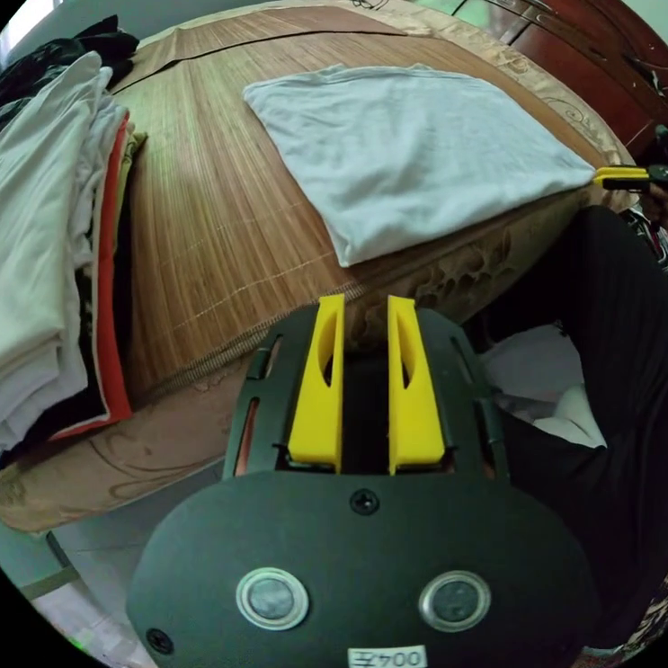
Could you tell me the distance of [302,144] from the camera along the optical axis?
0.323 m

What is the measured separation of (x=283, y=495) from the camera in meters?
0.055

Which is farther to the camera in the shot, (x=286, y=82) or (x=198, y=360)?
(x=286, y=82)

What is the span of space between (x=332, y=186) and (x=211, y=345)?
0.244 meters

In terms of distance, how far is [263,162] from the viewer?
328 mm

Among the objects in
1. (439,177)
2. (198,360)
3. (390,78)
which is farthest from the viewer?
(390,78)

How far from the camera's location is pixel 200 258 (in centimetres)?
28.6

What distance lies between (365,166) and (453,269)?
0.195 metres

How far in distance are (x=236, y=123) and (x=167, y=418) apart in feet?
1.625

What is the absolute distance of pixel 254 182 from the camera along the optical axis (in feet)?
1.040

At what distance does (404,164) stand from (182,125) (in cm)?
45.4

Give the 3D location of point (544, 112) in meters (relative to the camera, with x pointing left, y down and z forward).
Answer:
(-0.734, -0.774, 0.462)

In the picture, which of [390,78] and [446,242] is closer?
[446,242]

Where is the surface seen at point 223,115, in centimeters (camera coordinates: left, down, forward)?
(23.9, -42.0, 36.2)

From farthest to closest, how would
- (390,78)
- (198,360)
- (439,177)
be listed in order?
(390,78)
(439,177)
(198,360)

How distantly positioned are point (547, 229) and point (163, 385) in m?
0.710

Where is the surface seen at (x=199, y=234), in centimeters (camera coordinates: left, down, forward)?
(18.1, -12.5, 29.4)

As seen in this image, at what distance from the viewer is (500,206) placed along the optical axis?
0.315 metres

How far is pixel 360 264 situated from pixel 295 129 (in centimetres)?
27.5

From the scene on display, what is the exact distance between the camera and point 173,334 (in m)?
0.268

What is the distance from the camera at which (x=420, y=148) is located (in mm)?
335

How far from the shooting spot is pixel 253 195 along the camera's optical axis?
1.018 ft
